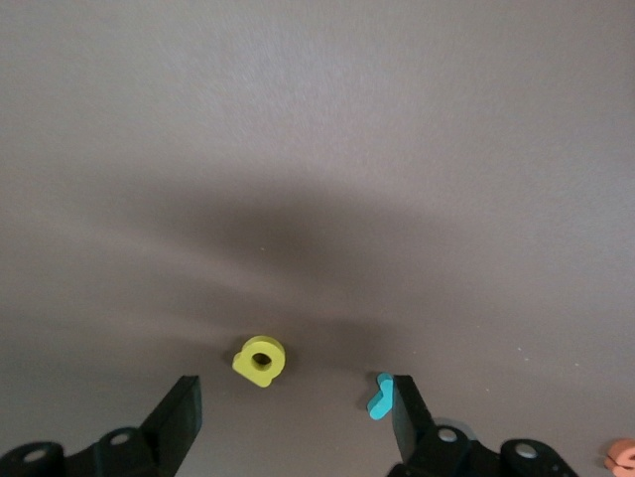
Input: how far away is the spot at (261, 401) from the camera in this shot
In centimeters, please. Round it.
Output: roughly 22 centimeters
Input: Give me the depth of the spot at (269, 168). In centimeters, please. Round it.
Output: roughly 19 centimeters
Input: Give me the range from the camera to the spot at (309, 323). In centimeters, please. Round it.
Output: roughly 21 centimeters
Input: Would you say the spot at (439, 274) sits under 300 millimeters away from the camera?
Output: yes
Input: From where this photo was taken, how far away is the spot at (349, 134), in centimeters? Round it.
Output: roughly 19 centimeters
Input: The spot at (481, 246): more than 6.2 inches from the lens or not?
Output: yes
